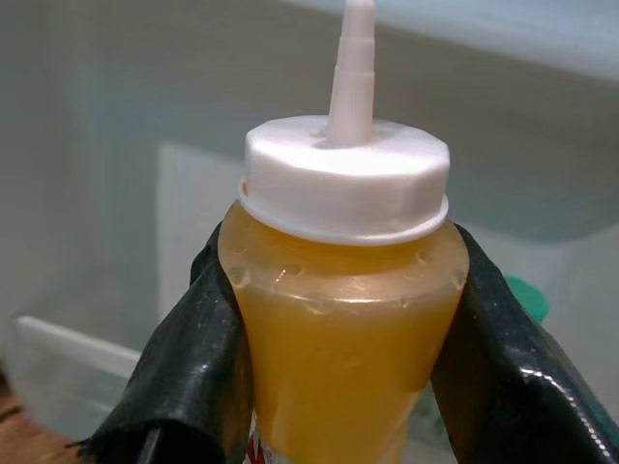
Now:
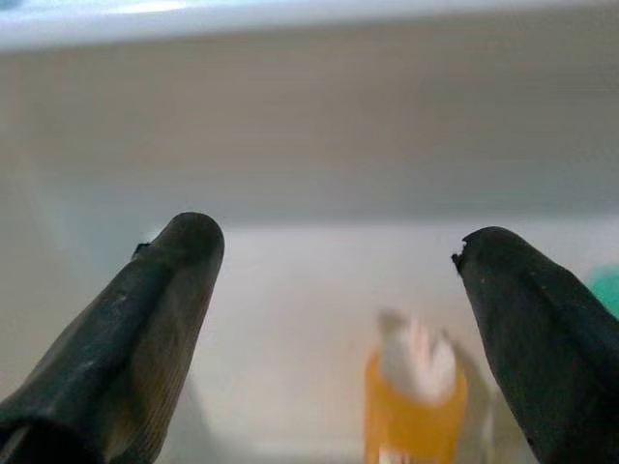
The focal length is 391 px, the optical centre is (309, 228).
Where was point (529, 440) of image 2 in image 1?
on the gripper
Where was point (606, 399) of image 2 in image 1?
on the gripper
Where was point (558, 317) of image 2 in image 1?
on the gripper
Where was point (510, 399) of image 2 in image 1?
on the gripper
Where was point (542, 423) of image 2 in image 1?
on the gripper
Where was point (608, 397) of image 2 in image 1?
on the gripper
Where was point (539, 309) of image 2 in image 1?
on the gripper
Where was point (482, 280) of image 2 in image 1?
on the gripper
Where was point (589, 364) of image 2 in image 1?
on the gripper
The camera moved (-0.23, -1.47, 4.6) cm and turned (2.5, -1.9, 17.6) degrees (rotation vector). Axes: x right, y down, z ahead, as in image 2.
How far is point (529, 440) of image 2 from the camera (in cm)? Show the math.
Match in image 1: it moves with the camera, so can't triangulate
Depth ≈ 7.2 cm
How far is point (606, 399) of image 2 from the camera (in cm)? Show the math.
Match in image 1: it moves with the camera, so can't triangulate
Depth ≈ 5.5 cm
